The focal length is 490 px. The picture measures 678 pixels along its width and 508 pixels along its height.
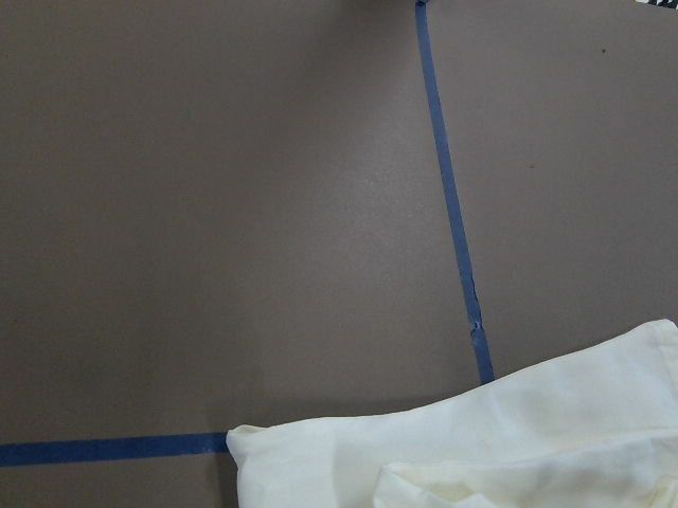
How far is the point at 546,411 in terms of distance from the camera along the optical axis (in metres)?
0.299

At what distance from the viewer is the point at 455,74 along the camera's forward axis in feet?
1.318

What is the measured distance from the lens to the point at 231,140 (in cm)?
32.7

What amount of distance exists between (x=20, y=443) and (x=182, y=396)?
0.076m

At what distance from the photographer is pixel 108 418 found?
0.813 ft

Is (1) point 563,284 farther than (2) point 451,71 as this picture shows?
No

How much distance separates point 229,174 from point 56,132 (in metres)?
0.106

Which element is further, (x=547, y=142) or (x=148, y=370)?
(x=547, y=142)

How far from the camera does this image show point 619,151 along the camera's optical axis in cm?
41.3

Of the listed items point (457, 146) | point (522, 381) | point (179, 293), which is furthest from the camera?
point (457, 146)

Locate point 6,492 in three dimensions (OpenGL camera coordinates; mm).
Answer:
(-154, -109, -226)

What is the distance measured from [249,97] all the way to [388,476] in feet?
0.846

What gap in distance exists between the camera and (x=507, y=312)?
32.7 centimetres

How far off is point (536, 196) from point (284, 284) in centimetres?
20.7

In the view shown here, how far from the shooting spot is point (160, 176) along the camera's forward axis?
1.001ft

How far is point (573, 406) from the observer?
306 millimetres

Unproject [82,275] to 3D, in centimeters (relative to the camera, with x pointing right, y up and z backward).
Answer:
(-14.2, -1.0, -27.2)

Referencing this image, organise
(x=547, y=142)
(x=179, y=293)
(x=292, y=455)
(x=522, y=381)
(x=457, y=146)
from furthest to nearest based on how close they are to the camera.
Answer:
(x=547, y=142)
(x=457, y=146)
(x=522, y=381)
(x=179, y=293)
(x=292, y=455)

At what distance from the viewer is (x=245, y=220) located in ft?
1.007

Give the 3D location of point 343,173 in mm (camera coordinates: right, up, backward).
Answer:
(3, 58, -338)

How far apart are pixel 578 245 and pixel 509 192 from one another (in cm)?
6.4

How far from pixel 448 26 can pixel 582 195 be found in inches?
7.14

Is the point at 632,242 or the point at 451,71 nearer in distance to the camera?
the point at 632,242
